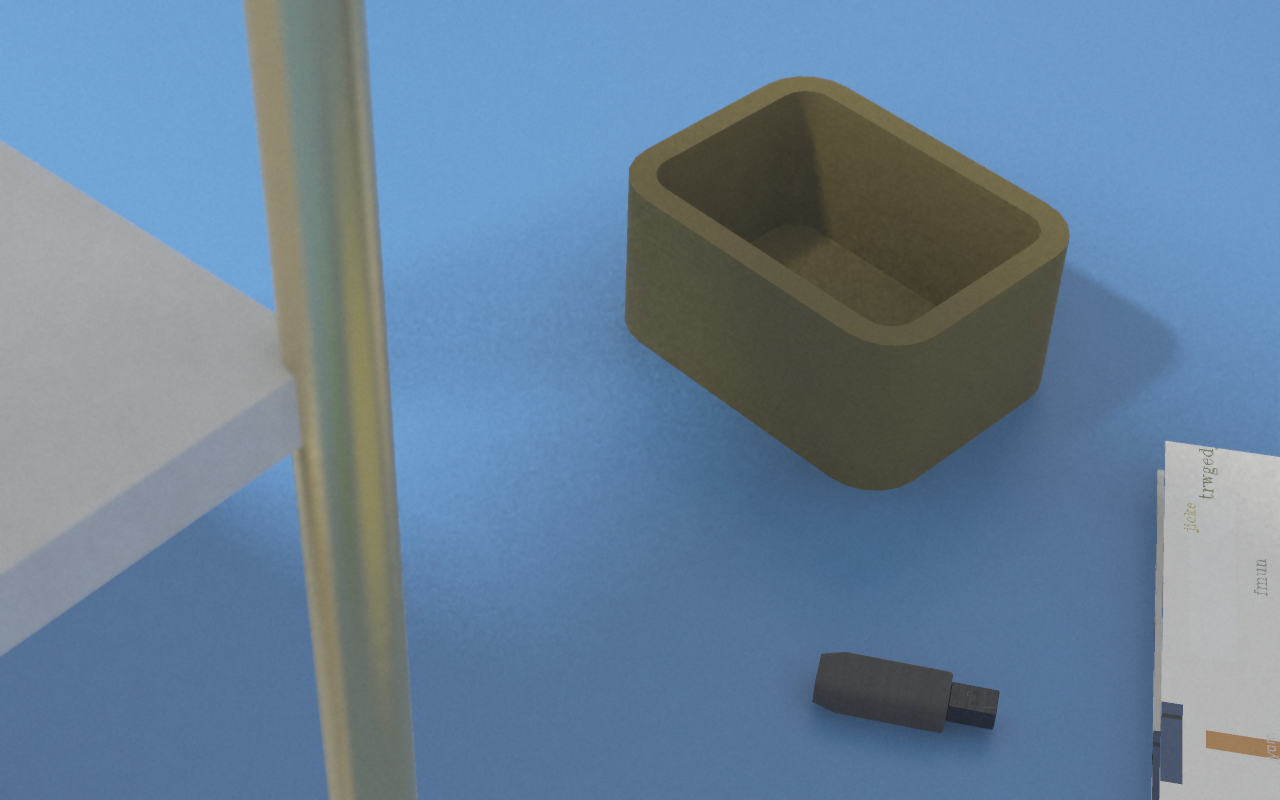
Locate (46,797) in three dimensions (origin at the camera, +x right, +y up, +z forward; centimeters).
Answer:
(-14.3, -9.5, 53.7)

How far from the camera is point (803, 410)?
62.0 centimetres

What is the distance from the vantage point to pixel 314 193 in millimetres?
275

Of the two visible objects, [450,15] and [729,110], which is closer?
[729,110]

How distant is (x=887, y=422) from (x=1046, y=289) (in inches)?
2.43

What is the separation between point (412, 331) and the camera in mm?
667

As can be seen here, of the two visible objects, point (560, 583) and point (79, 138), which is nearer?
point (560, 583)

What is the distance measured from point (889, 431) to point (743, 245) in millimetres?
65

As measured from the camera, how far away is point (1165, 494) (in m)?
0.607

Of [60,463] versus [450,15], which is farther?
[450,15]

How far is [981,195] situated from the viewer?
64.1 cm

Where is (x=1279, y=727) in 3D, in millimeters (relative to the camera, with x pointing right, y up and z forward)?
(157, -80, 547)

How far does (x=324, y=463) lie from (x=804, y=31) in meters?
0.517

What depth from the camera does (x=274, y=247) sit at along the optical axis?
0.284 metres

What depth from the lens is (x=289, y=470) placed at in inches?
24.49

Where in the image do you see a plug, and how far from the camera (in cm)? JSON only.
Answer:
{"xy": [900, 693], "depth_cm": 55.3}

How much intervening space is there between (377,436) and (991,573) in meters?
0.324

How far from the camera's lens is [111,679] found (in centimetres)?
56.5
